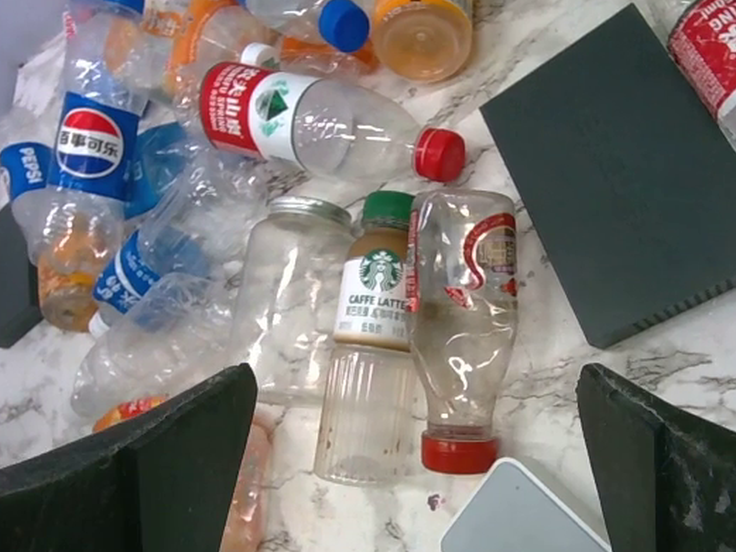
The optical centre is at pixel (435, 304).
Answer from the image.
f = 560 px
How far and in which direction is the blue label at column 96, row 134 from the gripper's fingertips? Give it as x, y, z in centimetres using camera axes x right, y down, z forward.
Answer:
(-26.0, -15.3, 28.1)
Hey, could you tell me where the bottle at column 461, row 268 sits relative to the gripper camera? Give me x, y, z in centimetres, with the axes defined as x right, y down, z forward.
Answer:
(1.3, -1.9, 28.7)
